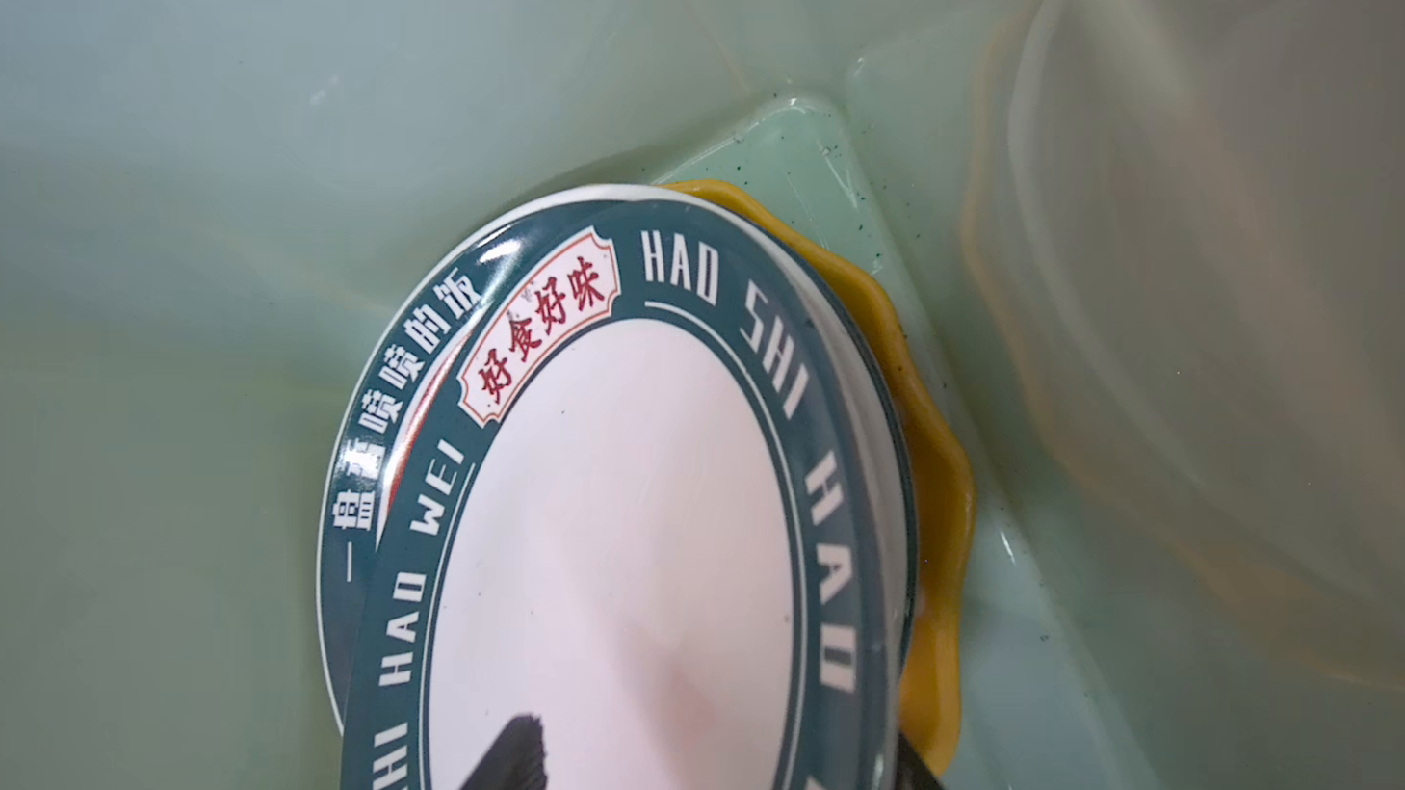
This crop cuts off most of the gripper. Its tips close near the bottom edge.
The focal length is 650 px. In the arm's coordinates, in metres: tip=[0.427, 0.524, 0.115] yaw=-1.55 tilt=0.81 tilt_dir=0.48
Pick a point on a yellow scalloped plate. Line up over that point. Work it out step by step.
Yellow scalloped plate: pixel (940, 529)
Spot straight below the gripper: (728, 722)
Error right in the image ≈ 0.034 m
Error up in the image ≈ 0.030 m
Image right, in the arm's axes = (cos(yaw), sin(yaw)) = (cos(-1.55), sin(-1.55)) = (0.021, -1.000)
Image up, in the arm's axes = (-sin(yaw), cos(yaw)) = (1.000, 0.021)
Move = error right × image right + error up × image up = 0.034 × (0.021, -1.000) + 0.030 × (1.000, 0.021) = (0.031, -0.033) m
New position = tip + move = (0.427, 0.524) + (0.031, -0.033) = (0.458, 0.491) m
Distance to move = √(0.031² + (-0.033)²) = 0.045 m
Lined up before the move (within 0.02 m)? 0.045 ≥ 0.02, so no
